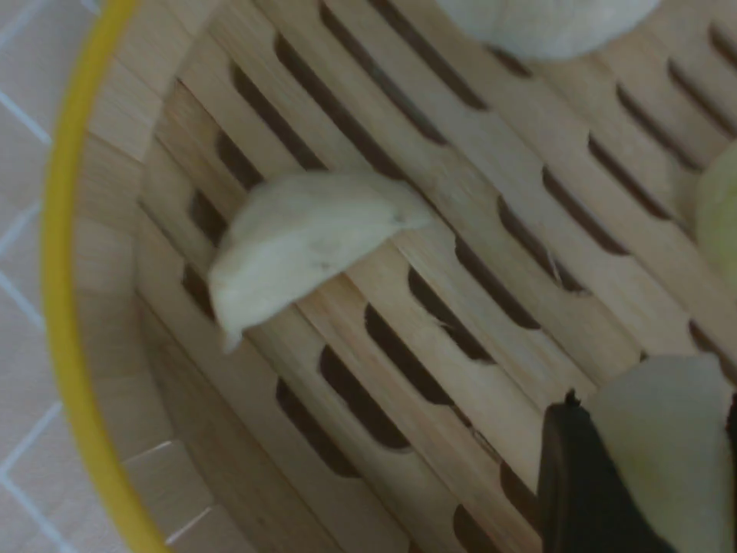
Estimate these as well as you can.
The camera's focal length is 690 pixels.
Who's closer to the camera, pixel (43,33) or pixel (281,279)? Pixel (281,279)
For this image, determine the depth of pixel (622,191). 16.0 centimetres
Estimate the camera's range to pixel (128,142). 16.6 centimetres
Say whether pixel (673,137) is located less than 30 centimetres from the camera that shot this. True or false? True
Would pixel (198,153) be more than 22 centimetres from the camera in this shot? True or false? False
